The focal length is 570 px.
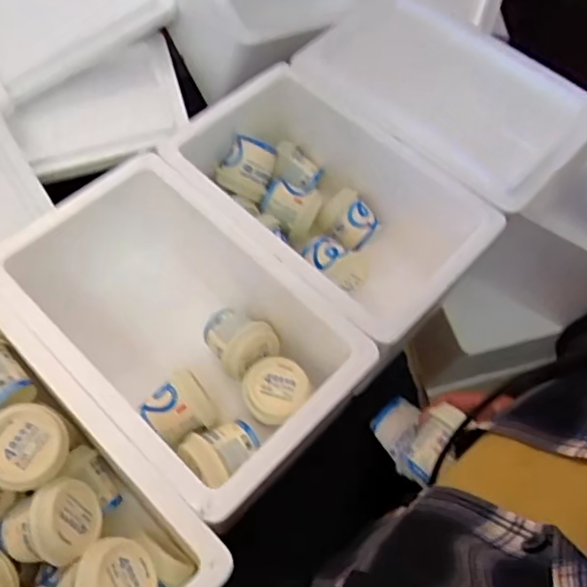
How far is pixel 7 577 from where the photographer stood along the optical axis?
46.7 centimetres

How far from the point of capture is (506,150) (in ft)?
2.19

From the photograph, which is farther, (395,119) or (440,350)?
(440,350)

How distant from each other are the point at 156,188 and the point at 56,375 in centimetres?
22.5

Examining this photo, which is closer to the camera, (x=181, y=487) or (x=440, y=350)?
(x=181, y=487)

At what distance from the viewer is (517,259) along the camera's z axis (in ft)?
2.79

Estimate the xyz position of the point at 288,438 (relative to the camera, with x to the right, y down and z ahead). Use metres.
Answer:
(-0.005, 0.126, 0.498)

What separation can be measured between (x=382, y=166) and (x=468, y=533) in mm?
488

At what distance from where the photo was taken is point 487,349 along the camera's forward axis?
0.84 m

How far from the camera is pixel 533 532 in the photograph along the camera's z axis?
11.12 inches

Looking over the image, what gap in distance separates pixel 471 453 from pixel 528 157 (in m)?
0.42

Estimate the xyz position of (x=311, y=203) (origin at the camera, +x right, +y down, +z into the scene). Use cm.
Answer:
(2.1, -11.3, 72.3)

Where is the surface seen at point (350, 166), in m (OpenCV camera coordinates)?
(0.071, -0.161, 0.731)

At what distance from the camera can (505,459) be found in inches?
13.61

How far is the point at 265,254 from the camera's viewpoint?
58.2cm

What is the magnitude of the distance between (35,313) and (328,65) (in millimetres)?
457

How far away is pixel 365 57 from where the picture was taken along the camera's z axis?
0.74 m

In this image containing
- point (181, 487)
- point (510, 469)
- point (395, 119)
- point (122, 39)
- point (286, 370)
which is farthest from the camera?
point (122, 39)

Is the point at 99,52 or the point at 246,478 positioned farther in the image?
the point at 99,52

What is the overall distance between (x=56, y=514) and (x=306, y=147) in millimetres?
523

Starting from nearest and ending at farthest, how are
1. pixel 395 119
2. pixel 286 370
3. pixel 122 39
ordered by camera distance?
pixel 286 370, pixel 395 119, pixel 122 39

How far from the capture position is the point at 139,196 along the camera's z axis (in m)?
0.61

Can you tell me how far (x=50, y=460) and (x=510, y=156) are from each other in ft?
1.88
